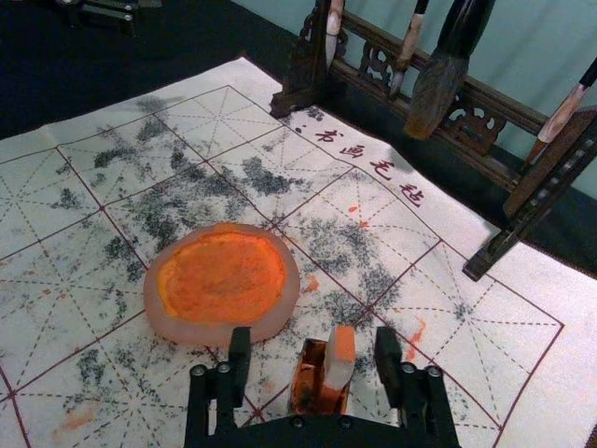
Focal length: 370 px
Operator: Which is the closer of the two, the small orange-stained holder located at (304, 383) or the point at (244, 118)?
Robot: The small orange-stained holder located at (304, 383).
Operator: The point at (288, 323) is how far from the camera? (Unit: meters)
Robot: 0.245 m.
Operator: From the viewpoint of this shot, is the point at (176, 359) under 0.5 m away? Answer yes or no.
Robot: Yes.
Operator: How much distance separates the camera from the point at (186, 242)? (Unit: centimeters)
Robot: 26.0 cm.
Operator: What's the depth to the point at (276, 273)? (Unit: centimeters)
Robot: 24.7 cm.
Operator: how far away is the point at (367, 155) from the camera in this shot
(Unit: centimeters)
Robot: 35.0 cm.
